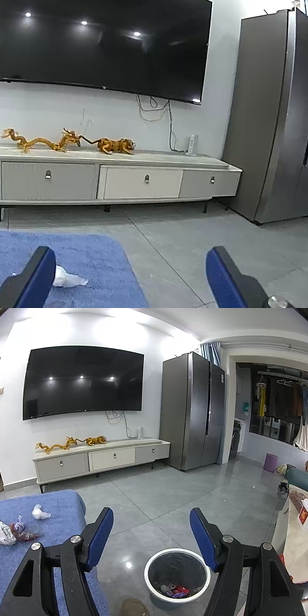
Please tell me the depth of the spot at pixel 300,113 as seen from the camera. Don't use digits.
six feet
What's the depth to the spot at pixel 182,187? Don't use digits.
six feet
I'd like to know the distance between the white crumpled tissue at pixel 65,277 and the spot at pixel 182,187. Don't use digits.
five feet
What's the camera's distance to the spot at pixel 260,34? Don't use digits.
seven feet
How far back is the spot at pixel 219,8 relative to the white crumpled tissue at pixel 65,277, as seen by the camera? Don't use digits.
six feet
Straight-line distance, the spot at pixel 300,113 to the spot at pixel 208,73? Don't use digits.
three feet
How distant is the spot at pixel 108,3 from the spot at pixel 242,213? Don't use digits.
six feet
